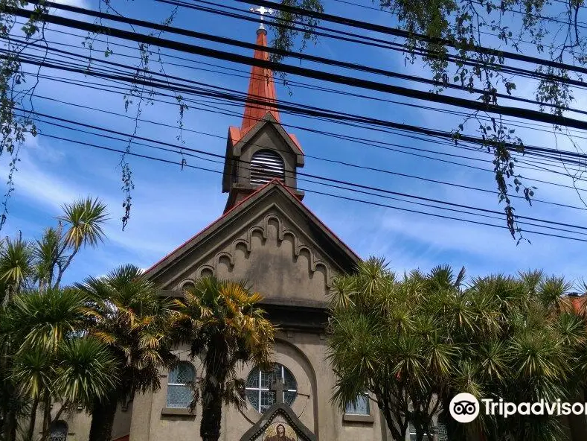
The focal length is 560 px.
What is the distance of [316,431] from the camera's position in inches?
777

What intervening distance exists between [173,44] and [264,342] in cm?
894

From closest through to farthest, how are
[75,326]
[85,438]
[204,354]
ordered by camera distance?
1. [75,326]
2. [204,354]
3. [85,438]

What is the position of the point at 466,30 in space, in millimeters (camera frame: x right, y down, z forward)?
(2437, -2664, 7927)

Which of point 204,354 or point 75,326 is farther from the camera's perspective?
point 204,354

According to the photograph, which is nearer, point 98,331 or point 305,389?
point 98,331

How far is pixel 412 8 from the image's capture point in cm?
870

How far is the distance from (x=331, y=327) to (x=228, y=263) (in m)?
6.13

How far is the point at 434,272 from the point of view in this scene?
17.4 metres

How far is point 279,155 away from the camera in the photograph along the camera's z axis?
27.8 meters

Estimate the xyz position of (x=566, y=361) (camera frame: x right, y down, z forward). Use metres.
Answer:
(7.39, 3.82, 15.31)

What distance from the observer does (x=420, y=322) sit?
14948mm

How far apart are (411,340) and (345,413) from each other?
7.09 metres

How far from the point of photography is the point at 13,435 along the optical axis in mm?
14151

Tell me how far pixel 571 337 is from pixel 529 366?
2202mm

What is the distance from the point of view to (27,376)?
12.8 meters

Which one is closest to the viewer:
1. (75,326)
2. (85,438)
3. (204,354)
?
(75,326)

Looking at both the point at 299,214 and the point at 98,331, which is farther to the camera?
the point at 299,214

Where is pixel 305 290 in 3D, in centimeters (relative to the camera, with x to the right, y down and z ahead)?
(46, 273, 2194)

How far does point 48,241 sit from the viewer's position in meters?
15.8

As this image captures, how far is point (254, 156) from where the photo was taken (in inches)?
1085

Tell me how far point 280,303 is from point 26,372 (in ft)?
32.2

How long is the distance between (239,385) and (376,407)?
23.9 feet
